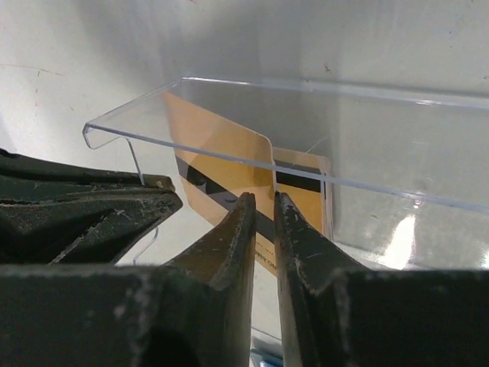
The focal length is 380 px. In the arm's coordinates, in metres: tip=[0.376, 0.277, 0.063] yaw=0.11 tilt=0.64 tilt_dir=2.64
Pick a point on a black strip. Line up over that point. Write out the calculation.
Black strip: at (224, 198)
Spot straight below the gripper: (312, 151)
Gap right in the image: about -0.029 m
Gap up in the image: about -0.018 m
Image right, in the arm's axes = (cos(yaw), sin(yaw)) = (cos(0.11), sin(0.11)) = (0.994, 0.110)
Image up, in the arm's axes = (-sin(yaw), cos(yaw)) = (-0.110, 0.994)
Move = gap right * image right + gap up * image up = -0.029 * (0.994, 0.110) + (-0.018) * (-0.110, 0.994) = (-0.027, -0.021) m
New position = tip + move = (0.376, 0.277) + (-0.027, -0.021) = (0.349, 0.256) m
Length of the move = sqrt((-0.027)^2 + (-0.021)^2) = 0.034 m
Lined up before the move (within 0.02 m)? 0.034 >= 0.02, so no
